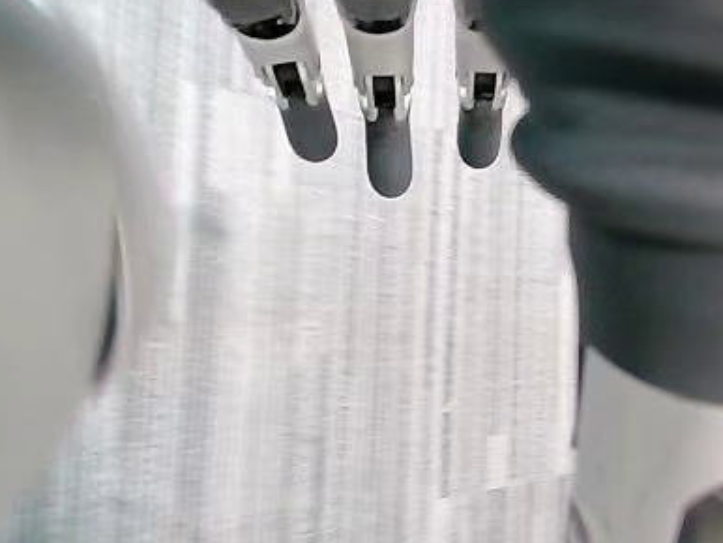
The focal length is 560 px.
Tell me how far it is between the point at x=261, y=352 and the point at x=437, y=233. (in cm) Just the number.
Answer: 25.1
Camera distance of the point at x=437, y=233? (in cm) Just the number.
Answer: 67.9
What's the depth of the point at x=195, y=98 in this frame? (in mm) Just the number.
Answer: 557
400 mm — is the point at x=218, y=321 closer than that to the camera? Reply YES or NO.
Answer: NO
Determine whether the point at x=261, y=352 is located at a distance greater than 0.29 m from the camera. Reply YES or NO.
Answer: YES
